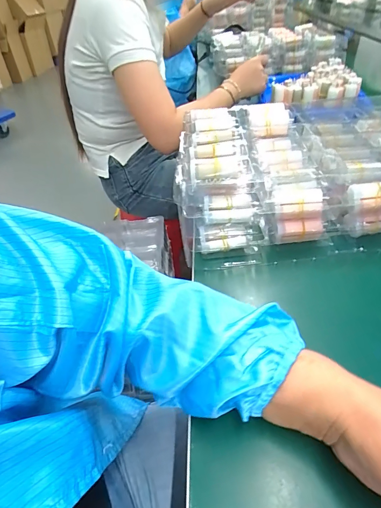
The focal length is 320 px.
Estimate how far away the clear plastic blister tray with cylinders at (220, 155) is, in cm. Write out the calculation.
Opposite edges: (198, 110), (198, 217)
Actual size ≈ 15.9 cm
Apparent size = 217 - 110 = 107 px
Distance from the camera = focal length * actual size / apparent size = 320 * 15.9 / 107 = 47.6 cm
